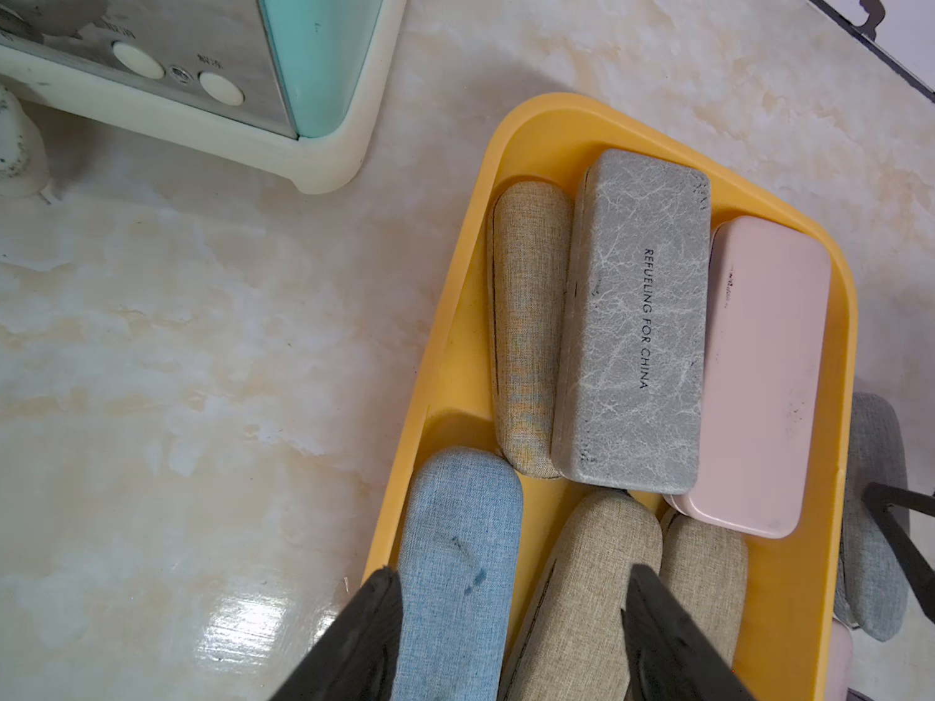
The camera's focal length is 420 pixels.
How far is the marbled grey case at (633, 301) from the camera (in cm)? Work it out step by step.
True span ≈ 15.6 cm
Opposite edges: (622, 487), (643, 156)
Apparent span = √((643 − 622)² + (487 − 156)²) = 332 px
Distance from the camera = focal length × true span ÷ apparent span = 420 × 15.6 ÷ 332 = 19.7 cm
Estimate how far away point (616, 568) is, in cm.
22.0
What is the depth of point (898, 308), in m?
0.37
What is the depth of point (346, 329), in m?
0.23
